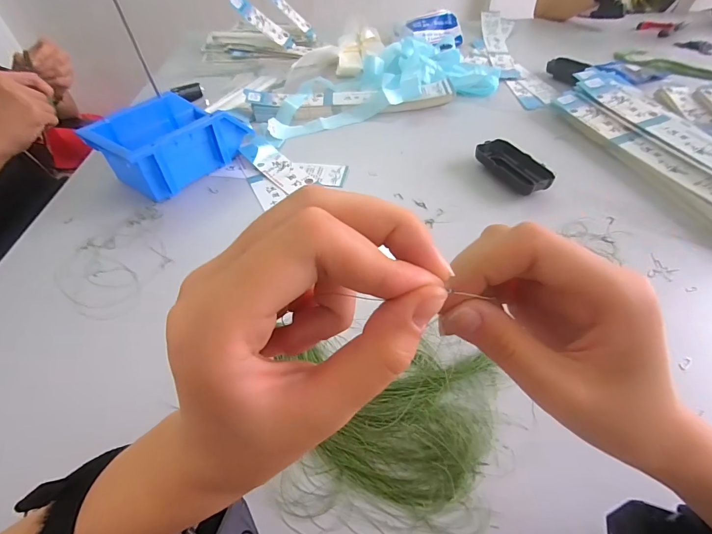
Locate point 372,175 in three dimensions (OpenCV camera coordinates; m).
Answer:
(0.024, -0.132, 0.530)

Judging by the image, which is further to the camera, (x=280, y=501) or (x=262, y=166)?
(x=262, y=166)

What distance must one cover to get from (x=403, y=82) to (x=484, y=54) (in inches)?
12.79

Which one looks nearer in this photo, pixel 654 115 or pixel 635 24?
pixel 654 115

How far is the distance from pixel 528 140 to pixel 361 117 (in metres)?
0.274

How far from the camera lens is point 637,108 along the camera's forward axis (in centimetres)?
56.5

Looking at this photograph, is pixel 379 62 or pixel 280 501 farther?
pixel 379 62

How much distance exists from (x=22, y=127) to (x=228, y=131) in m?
0.303

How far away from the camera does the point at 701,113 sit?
0.556m

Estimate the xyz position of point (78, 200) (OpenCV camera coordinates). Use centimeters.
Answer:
(-37.9, -9.1, 50.3)

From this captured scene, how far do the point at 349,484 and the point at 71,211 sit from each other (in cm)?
49.7

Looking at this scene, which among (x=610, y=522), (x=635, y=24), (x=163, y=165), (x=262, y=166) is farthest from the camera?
(x=635, y=24)

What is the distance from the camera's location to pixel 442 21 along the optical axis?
2.692ft

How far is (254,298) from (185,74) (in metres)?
0.895

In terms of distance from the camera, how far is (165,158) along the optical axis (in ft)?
1.507

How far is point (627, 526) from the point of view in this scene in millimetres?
212

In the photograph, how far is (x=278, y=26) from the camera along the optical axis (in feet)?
2.731

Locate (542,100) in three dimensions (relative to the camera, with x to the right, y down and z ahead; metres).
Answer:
(0.337, -0.301, 0.664)

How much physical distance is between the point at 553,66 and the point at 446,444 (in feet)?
2.519

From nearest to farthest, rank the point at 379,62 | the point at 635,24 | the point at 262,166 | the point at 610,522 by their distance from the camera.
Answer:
the point at 610,522
the point at 262,166
the point at 379,62
the point at 635,24

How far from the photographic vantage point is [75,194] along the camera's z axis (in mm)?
507

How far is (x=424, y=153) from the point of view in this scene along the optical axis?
545 mm

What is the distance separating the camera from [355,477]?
27.0cm
